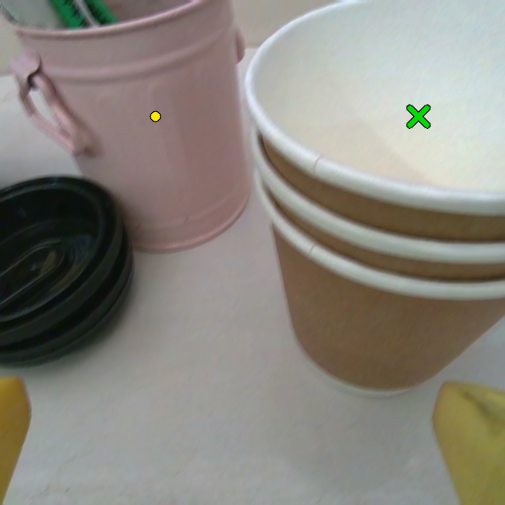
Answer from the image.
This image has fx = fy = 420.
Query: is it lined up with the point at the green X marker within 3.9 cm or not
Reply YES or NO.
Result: NO.
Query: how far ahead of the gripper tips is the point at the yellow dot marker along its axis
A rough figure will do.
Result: 10 cm.
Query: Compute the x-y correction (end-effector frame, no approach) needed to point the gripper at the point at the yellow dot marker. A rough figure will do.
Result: Left 3 cm, up 5 cm.
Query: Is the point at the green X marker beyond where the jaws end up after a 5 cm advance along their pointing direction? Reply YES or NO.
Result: YES.
